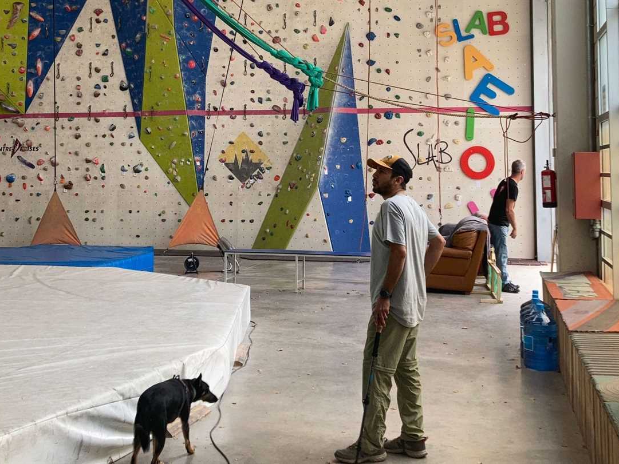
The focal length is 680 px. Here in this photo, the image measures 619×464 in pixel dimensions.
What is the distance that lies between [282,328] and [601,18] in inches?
128

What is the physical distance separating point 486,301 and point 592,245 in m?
1.53

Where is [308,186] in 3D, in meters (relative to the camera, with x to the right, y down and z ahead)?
(-0.02, -0.64, 9.49)

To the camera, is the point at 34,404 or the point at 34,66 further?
the point at 34,66

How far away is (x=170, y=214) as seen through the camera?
991cm

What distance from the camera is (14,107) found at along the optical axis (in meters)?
10.2

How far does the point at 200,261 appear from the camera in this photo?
9.29 meters

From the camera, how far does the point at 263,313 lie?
5.88m

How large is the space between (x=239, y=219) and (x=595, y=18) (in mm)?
5835

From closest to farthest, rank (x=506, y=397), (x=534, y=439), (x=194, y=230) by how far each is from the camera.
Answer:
(x=534, y=439) → (x=506, y=397) → (x=194, y=230)

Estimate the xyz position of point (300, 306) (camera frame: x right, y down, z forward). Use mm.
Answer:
(-85, 686, 6246)

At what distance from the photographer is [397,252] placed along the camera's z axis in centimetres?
275

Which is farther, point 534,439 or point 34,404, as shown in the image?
point 534,439

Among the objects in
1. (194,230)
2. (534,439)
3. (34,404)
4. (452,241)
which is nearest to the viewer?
(34,404)

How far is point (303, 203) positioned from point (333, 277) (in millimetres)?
1797

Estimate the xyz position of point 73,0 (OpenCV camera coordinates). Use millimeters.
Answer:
(-3489, -3430, 9969)

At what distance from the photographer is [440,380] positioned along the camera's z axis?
4.00 m

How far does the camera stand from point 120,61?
990 cm

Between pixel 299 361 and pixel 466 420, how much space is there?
52.9 inches

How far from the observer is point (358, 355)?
457cm

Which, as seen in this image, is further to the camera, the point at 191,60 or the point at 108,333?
the point at 191,60

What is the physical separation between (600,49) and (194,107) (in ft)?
20.2

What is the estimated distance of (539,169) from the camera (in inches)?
349
